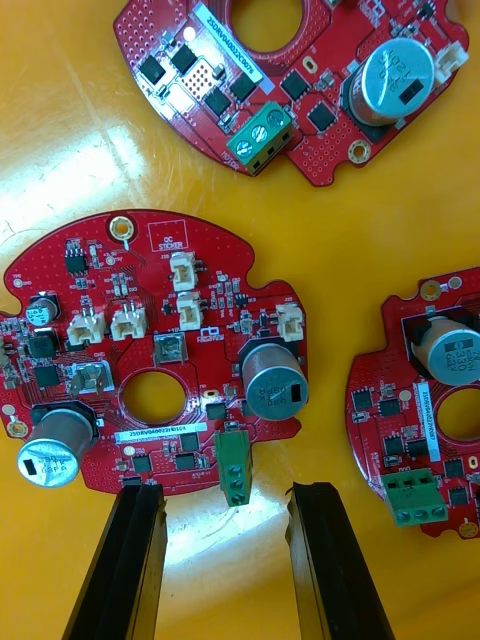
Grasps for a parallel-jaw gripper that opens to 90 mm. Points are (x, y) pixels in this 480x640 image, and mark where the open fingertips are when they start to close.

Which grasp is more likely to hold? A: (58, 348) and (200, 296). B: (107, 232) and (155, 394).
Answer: B

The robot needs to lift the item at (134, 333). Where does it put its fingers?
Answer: [[97, 273], [123, 370]]

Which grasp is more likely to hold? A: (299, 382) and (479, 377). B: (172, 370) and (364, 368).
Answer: B

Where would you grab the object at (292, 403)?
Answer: [[201, 354], [338, 352]]

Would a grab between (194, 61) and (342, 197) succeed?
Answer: Yes

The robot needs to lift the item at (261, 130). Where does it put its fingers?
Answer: [[217, 95], [301, 188]]

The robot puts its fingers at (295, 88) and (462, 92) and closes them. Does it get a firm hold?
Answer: Yes

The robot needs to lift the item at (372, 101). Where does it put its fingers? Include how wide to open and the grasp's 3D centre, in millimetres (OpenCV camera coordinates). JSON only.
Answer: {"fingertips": [[333, 31], [422, 156]], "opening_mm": 38, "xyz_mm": [38, -54, 98]}

